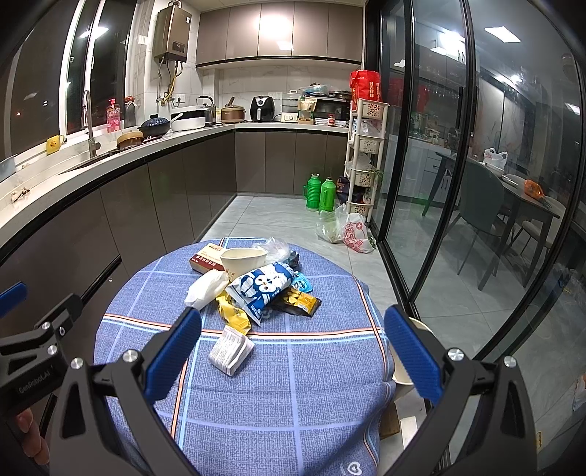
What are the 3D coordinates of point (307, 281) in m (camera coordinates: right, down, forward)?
(0.027, 0.080, 0.478)

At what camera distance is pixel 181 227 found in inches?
52.10

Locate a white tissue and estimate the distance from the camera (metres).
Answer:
[207,287], 0.389 metres

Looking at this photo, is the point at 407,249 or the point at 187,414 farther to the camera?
the point at 407,249

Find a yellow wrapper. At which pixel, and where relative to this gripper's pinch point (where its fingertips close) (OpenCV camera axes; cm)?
(234,315), offset (-10.5, 8.7, 23.8)

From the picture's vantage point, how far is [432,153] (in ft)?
3.039

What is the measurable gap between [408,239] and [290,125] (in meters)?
1.537

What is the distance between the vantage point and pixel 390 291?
1259mm

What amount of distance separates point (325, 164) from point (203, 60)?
6.210ft

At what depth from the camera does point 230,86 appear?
7.284 feet

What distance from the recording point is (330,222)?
177.0 centimetres

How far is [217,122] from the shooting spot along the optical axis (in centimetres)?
203.5

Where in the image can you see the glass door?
(440, 165)

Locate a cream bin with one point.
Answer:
[401,373]

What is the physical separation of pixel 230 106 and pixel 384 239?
2.107 m

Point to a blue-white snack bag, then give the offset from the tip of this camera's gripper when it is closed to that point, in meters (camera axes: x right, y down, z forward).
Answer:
(262, 287), offset (-0.058, 0.041, 0.258)

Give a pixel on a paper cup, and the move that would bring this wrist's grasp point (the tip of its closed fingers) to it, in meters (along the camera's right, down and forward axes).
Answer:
[243,261], offset (-0.097, -0.004, 0.280)

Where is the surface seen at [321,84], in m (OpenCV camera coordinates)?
(0.273, -1.649, 1.905)

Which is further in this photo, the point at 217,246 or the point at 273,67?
the point at 273,67

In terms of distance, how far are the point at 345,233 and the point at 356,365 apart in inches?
53.91

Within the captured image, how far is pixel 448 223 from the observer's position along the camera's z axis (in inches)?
32.05

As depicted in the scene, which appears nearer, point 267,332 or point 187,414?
point 187,414

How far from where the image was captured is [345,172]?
6.444 feet
